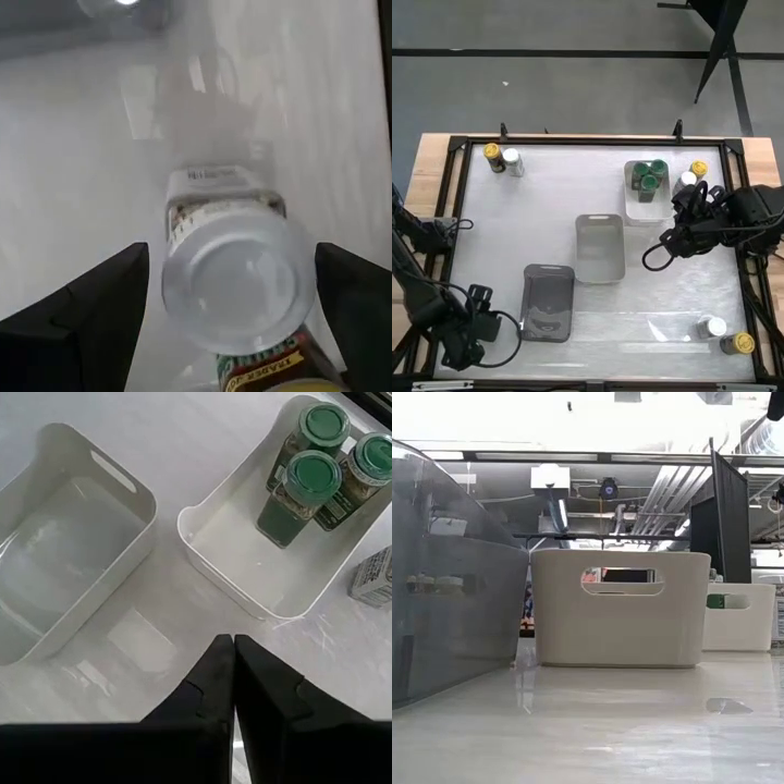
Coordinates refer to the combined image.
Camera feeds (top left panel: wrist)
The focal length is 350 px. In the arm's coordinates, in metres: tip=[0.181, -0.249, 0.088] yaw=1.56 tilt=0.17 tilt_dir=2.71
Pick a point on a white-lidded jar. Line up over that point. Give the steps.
White-lidded jar: pixel (236, 276)
Spot straight below the gripper: (236, 260)
Error right in the picture ≈ -0.001 m
Error up in the picture ≈ -0.002 m
Picture right, in the arm's axes = (cos(yaw), sin(yaw)) = (cos(1.56), sin(1.56)) = (0.011, 1.000)
Picture up, in the arm's axes = (-sin(yaw), cos(yaw)) = (-1.000, 0.011)
Move = error right × picture right + error up × picture up = -0.001 × (0.011, 1.000) + (-0.002) × (-1.000, 0.011) = (0.002, -0.001) m
Goal = tip + move = (0.181, -0.249) + (0.002, -0.001) = (0.183, -0.250) m
Distance to move = √(0.002² + (-0.001)²) = 0.002 m
Lined up to begin with (within 0.02 m)? 0.002 < 0.02, so yes
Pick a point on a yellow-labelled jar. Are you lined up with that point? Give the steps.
Yellow-labelled jar: pixel (272, 369)
Spot straight below the gripper: (236, 260)
Error right in the picture ≈ 0.017 m
Error up in the picture ≈ -0.048 m
Picture right, in the arm's axes = (cos(yaw), sin(yaw)) = (cos(1.56), sin(1.56)) = (0.011, 1.000)
Picture up, in the arm's axes = (-sin(yaw), cos(yaw)) = (-1.000, 0.011)
Move = error right × picture right + error up × picture up = 0.017 × (0.011, 1.000) + (-0.048) × (-1.000, 0.011) = (0.048, 0.016) m
Goal = tip + move = (0.181, -0.249) + (0.048, 0.016) = (0.229, -0.233) m
Distance to move = √(0.048² + 0.016²) = 0.051 m
Lined up (within 0.02 m)? 0.051 ≥ 0.02, so no
